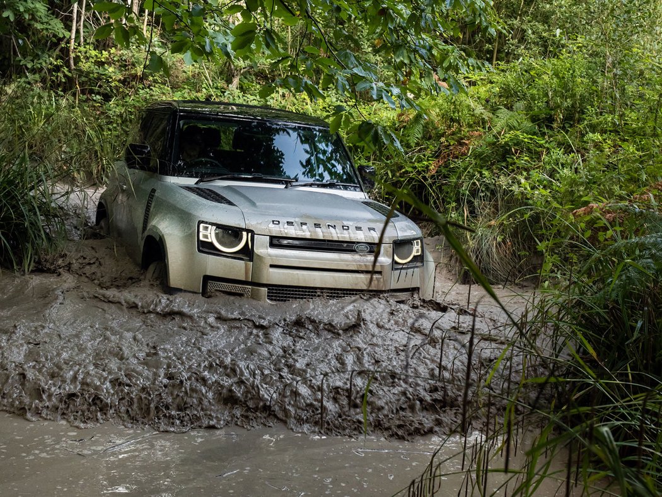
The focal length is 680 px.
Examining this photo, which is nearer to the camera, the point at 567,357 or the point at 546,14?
the point at 567,357

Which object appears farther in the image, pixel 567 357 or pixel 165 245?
pixel 165 245

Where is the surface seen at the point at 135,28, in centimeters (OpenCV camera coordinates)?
(-146, -165, 505)

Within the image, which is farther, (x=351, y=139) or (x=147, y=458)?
(x=351, y=139)

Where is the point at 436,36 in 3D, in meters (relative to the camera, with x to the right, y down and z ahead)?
(1.08, -2.17, 6.93)

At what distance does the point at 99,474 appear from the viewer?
9.76 ft

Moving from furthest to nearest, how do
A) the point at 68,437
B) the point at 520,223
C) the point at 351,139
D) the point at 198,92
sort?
the point at 198,92 → the point at 520,223 → the point at 351,139 → the point at 68,437

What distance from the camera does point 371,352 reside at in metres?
4.28

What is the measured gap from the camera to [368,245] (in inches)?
191

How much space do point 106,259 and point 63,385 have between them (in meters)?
2.22

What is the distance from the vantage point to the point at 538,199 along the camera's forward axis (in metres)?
6.98

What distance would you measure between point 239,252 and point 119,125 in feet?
22.8

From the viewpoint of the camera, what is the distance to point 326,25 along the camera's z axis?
22.8 ft

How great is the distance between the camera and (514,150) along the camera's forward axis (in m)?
8.76

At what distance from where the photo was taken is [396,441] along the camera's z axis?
3.53m

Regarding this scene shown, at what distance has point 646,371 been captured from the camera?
3.07 meters

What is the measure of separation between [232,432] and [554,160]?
589cm

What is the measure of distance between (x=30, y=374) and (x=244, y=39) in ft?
8.00

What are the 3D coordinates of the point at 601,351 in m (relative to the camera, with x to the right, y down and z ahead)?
(1.33, 0.51, 3.32)

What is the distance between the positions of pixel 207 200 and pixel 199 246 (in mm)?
425

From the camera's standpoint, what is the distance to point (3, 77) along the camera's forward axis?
534 inches

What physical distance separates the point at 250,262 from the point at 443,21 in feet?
9.21

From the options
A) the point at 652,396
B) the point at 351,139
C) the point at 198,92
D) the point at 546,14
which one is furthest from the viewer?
the point at 546,14
